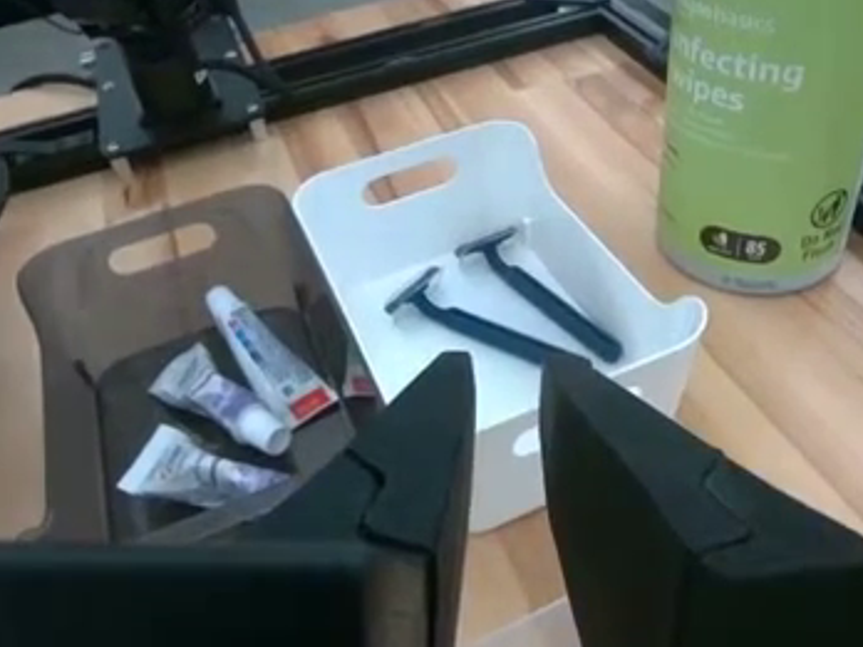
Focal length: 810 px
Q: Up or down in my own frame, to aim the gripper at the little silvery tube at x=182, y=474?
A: You'd move down.
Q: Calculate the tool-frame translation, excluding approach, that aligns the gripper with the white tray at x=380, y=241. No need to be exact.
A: Move the gripper 5 cm to the left and 11 cm down.
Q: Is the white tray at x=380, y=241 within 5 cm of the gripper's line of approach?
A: nope
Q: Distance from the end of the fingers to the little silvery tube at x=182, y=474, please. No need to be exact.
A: 30 cm from the fingertips.
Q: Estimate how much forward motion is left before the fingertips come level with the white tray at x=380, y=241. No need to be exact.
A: Roughly 34 cm ahead of the tips.
